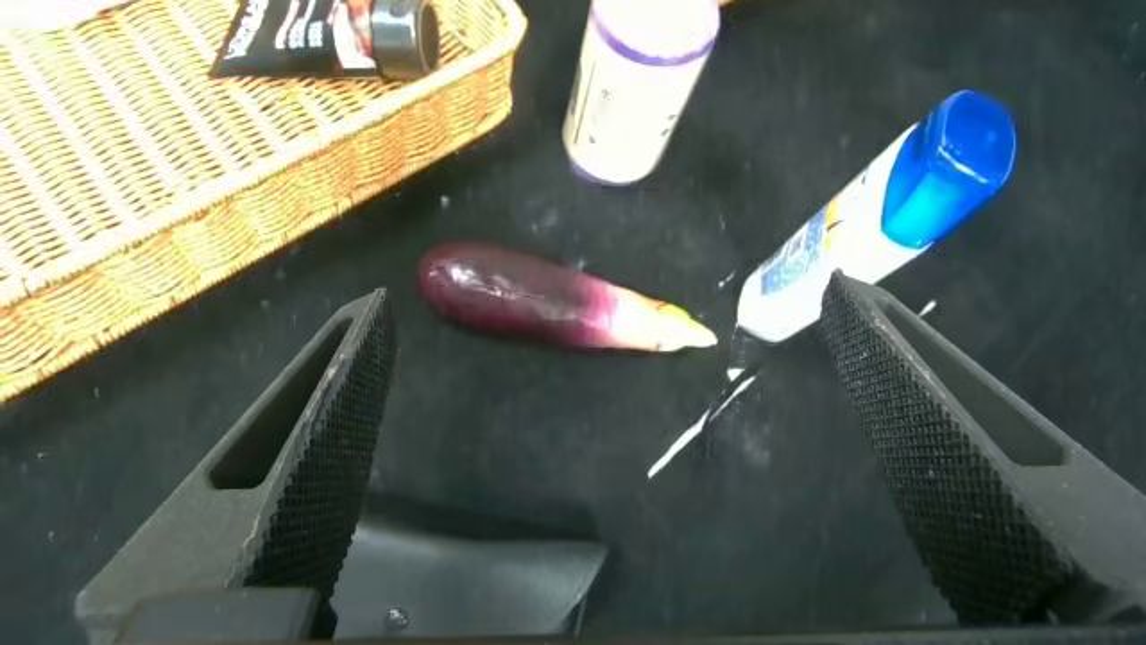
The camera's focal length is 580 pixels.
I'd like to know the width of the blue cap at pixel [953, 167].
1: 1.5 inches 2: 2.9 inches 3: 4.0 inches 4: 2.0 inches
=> 1: 1.5 inches
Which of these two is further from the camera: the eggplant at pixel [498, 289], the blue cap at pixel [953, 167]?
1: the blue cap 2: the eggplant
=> 2: the eggplant
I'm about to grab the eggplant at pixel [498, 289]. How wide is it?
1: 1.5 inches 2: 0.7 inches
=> 1: 1.5 inches
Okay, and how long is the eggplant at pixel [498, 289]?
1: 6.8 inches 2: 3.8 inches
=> 1: 6.8 inches
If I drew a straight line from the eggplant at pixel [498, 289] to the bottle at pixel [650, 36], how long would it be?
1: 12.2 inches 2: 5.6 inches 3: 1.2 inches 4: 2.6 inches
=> 2: 5.6 inches
